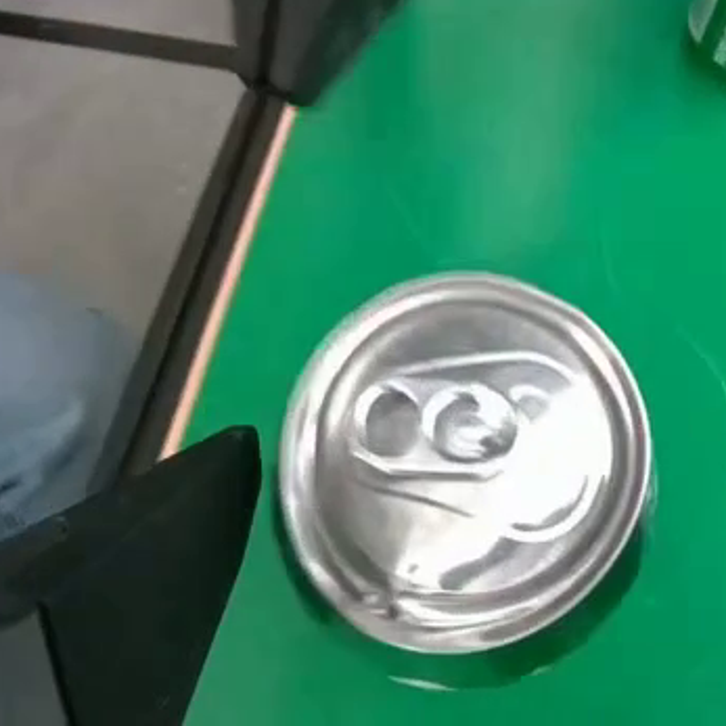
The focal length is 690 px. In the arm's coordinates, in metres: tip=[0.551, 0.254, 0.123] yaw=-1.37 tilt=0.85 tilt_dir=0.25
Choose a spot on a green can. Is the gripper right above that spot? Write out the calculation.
Green can: at (469, 459)
Going straight down, the gripper lands at: (514, 462)
Offset right in the image ≈ -0.007 m
Offset up in the image ≈ -0.003 m
Image right, in the arm's axes = (cos(yaw), sin(yaw)) = (cos(-1.37), sin(-1.37)) = (0.199, -0.980)
Image up, in the arm's axes = (-sin(yaw), cos(yaw)) = (0.980, 0.199)
Move = offset right × image right + offset up × image up = -0.007 × (0.199, -0.980) + (-0.003) × (0.980, 0.199) = (-0.004, 0.006) m
Goal = tip + move = (0.551, 0.254) + (-0.004, 0.006) = (0.547, 0.260) m
Distance to move = √((-0.004)² + 0.006²) = 0.007 m
Lined up (within 0.02 m)? 0.007 < 0.02, so yes
